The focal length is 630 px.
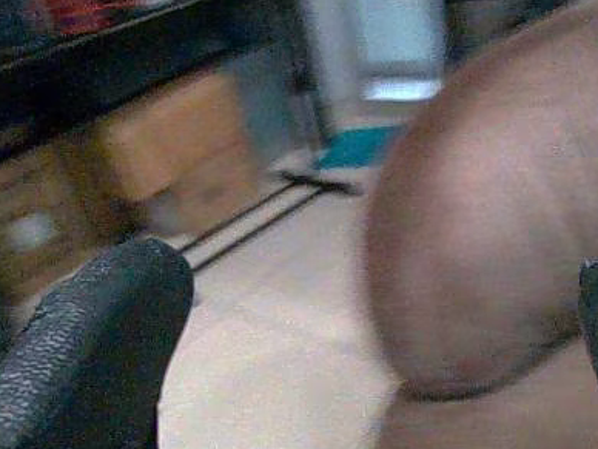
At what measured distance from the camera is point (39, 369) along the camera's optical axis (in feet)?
0.21

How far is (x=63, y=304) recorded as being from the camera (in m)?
0.08

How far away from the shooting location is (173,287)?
3.72 inches

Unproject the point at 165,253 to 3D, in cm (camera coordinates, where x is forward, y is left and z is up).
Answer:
(9.5, 2.0, -0.4)

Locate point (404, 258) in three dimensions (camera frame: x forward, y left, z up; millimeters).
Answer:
(609, -103, -33)

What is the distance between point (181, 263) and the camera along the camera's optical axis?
0.10 metres

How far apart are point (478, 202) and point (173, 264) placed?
0.56 m

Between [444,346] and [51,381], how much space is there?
591mm

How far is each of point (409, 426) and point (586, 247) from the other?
270mm

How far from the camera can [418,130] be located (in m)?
0.66

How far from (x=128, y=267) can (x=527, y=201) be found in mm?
610

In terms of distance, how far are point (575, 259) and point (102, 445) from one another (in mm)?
672

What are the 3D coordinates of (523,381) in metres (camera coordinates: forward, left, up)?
(0.647, -0.236, -0.166)

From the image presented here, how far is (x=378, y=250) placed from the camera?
0.62m

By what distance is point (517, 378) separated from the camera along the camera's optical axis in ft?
2.15

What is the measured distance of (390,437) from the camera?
649 millimetres

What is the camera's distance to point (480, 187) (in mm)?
620

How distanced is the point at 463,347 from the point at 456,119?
0.768 feet
